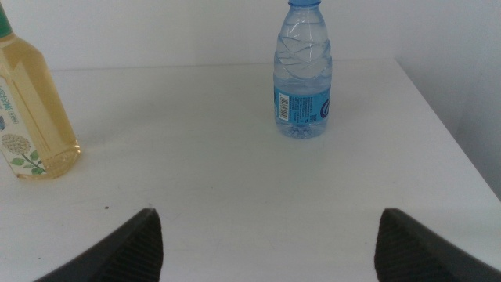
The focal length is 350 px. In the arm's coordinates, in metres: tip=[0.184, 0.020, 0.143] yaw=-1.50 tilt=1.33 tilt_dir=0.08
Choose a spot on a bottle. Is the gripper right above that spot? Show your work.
Bottle: pixel (303, 59)
Going straight down, the gripper lands: below the picture
Offset right in the picture ≈ 0.044 m
Offset up in the picture ≈ 0.269 m
Picture right, in the arm's axes = (cos(yaw), sin(yaw)) = (cos(-1.50), sin(-1.50)) = (0.071, -0.997)
Picture up, in the arm's axes = (-sin(yaw), cos(yaw)) = (0.997, 0.071)
Move = offset right · picture right + offset up · picture up = 0.044 · (0.071, -0.997) + 0.269 · (0.997, 0.071) = (0.271, -0.025) m
Goal = tip + move = (0.184, 0.020) + (0.271, -0.025) = (0.455, -0.005) m
Length of the move = √(0.271² + (-0.025)²) = 0.272 m
Lined up (within 0.02 m)? 0.272 ≥ 0.02, so no
